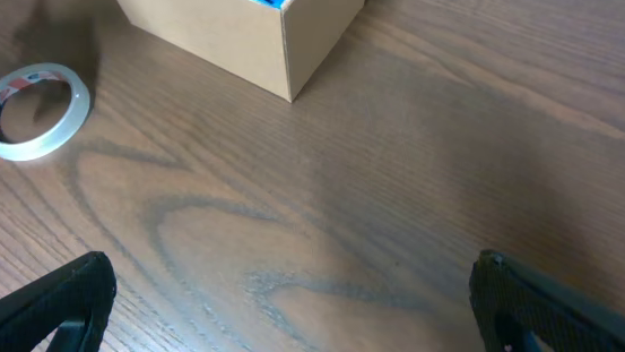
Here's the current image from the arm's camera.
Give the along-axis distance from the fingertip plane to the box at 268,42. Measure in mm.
The fingertips would draw even with the box at 268,42 after a forward move of 194 millimeters.
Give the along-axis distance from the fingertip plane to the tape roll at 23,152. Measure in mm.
The fingertips would draw even with the tape roll at 23,152 after a forward move of 195 millimeters.
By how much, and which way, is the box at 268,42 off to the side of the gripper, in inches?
Centering the tool tip on the box at 268,42 calls for a sideways translation of 0.6 inches to the left.
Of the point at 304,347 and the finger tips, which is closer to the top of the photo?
The finger tips are nearer the top of the photo than the point at 304,347.
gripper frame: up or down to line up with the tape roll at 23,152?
To aim directly at the tape roll at 23,152, the end effector must shift, in its own frame, down.
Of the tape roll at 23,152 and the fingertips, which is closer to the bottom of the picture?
The fingertips are closer to the bottom edge than the tape roll at 23,152.
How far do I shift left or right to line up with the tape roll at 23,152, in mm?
The side offset from the fingertips to the tape roll at 23,152 works out to 219 millimeters to the left.
